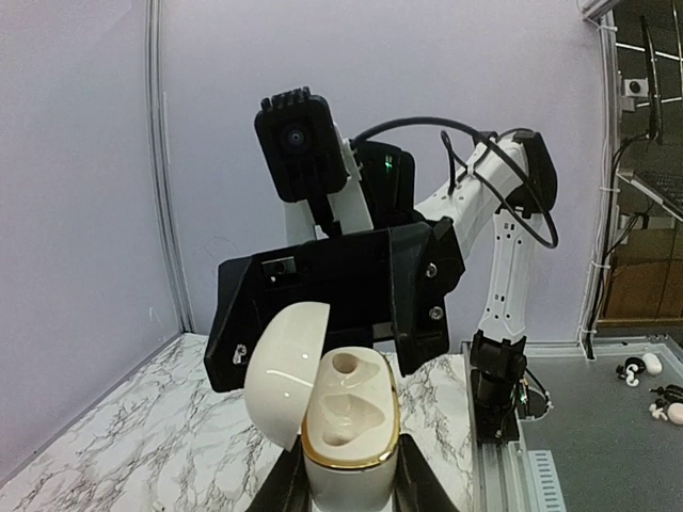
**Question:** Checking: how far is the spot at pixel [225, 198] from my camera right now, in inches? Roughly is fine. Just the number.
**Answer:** 32

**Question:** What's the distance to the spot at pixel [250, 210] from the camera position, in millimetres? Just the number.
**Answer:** 803

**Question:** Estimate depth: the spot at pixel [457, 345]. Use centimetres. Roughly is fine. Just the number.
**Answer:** 78

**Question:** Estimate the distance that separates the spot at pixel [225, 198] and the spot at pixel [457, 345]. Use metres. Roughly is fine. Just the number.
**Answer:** 0.63

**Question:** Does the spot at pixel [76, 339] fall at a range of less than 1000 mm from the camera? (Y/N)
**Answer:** Y.

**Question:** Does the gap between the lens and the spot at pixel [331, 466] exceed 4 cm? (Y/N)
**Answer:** Y.

